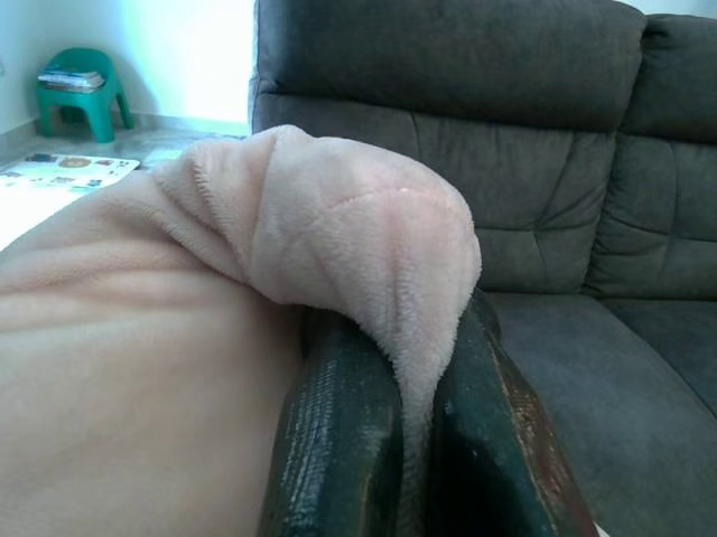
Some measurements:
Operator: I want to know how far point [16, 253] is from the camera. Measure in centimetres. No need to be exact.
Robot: 10 cm
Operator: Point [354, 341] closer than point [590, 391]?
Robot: Yes
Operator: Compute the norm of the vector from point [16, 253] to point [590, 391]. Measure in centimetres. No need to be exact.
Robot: 71 cm
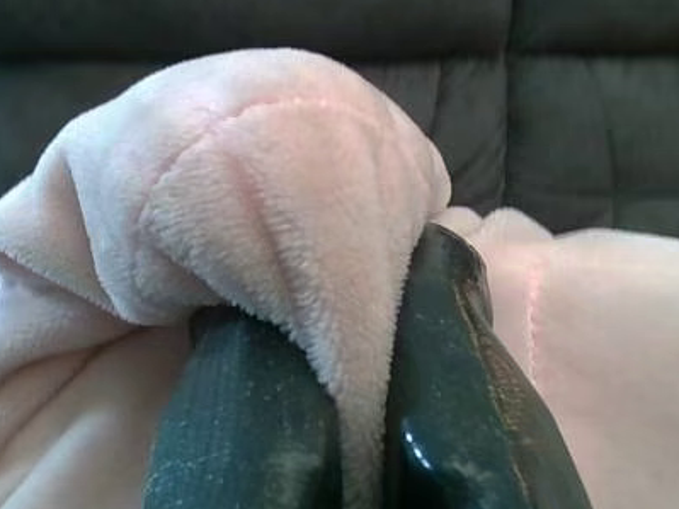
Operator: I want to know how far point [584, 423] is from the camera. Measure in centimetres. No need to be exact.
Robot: 10 cm
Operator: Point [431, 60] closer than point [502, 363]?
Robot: No
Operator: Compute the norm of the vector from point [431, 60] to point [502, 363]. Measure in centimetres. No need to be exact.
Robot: 85 cm
